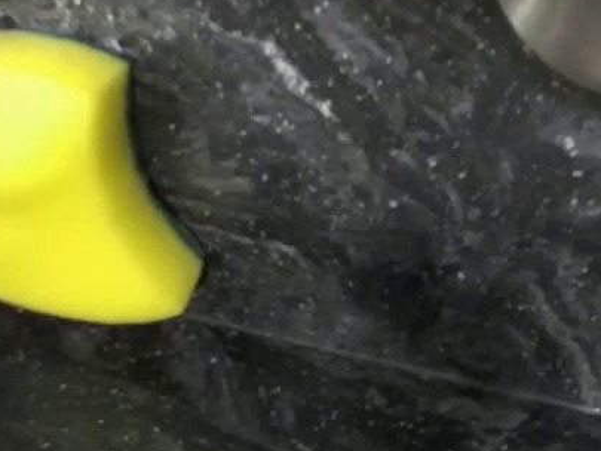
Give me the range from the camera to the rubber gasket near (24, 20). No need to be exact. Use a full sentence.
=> I don't see the rubber gasket anywhere in the frame.
